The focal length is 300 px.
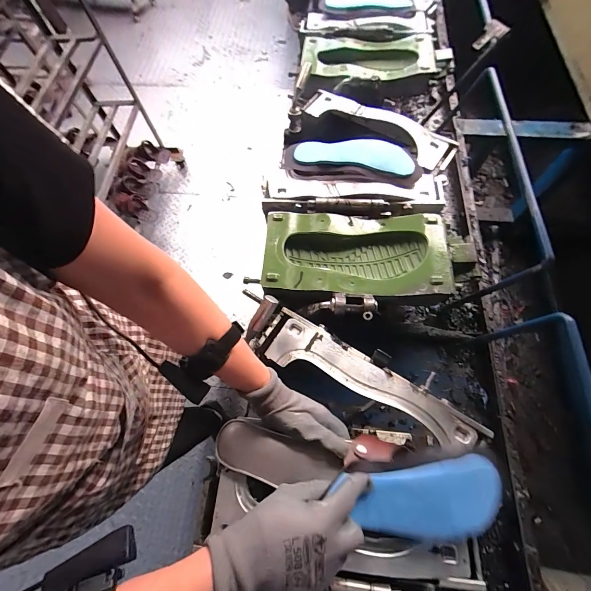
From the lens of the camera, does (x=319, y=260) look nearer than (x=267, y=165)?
Yes

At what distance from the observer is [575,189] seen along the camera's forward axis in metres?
1.136

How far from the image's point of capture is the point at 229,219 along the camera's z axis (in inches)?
63.22

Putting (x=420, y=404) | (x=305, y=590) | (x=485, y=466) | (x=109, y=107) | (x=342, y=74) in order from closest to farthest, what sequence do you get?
(x=305, y=590) → (x=485, y=466) → (x=420, y=404) → (x=342, y=74) → (x=109, y=107)

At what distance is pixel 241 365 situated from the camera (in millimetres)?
392

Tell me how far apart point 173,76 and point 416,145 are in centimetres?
214.4

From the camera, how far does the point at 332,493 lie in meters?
0.327

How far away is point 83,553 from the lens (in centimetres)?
28.4

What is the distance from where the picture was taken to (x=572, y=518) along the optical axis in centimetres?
101.7

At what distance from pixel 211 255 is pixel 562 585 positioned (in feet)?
5.292

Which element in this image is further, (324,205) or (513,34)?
(513,34)

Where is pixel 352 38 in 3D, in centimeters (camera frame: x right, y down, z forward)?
(15.6, -70.2, 81.0)

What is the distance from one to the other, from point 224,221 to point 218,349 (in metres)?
1.345

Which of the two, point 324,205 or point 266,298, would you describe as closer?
point 266,298

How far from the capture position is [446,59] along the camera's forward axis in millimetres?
766

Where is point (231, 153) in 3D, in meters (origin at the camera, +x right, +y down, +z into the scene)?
(-0.383, -0.851, 1.776)

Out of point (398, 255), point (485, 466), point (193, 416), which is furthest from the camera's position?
point (193, 416)

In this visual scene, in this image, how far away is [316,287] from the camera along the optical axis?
1.737 ft

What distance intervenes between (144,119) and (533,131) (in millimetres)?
1714

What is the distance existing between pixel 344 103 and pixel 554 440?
4.471 ft

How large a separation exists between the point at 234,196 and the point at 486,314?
4.619ft

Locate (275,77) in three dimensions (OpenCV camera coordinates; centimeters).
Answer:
(-12.9, -143.6, 195.5)

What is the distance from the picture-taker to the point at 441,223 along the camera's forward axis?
0.563 m
